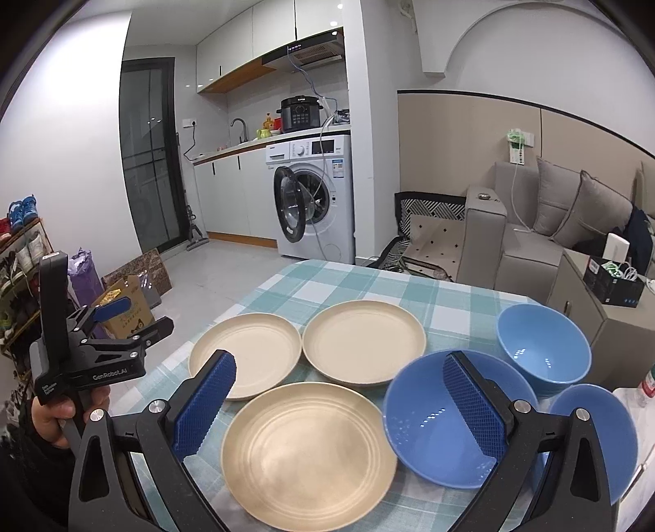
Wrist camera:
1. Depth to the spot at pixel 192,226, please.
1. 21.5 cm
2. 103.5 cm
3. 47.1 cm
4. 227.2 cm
4. 227.2 cm
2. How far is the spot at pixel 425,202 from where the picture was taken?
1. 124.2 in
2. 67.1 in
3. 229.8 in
2. 67.1 in
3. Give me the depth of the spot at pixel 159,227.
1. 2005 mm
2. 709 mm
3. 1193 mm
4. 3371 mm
1. 2005 mm
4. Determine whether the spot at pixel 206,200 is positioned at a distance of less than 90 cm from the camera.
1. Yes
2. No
2. No
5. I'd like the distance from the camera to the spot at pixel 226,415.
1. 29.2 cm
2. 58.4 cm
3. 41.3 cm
1. 29.2 cm
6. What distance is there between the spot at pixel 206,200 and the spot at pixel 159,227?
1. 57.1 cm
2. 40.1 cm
1. 57.1 cm
